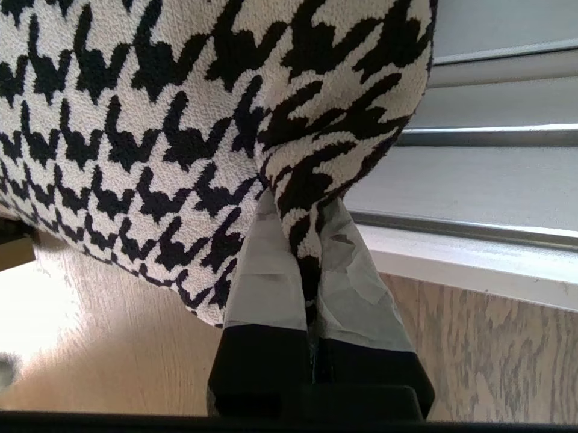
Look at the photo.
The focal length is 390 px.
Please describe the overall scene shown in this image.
A gripper with two fingers covered in silvery material is pinching a piece of black and off-white patterned fabric. Pale parallel rails or frame sections run along the right side, and a wood-grain surface is visible below them. Bright light falls on the surface at the lower left.
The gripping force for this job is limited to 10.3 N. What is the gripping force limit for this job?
The gripping force limit for this job is 10.3 N.
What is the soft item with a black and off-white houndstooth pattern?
A piece of textured fabric, possibly a towel.
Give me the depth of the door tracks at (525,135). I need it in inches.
8.7 in
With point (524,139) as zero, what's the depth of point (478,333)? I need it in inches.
1.7 in
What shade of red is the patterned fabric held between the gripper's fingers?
It is black and off-white, not red.
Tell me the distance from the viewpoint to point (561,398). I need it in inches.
9.8 in
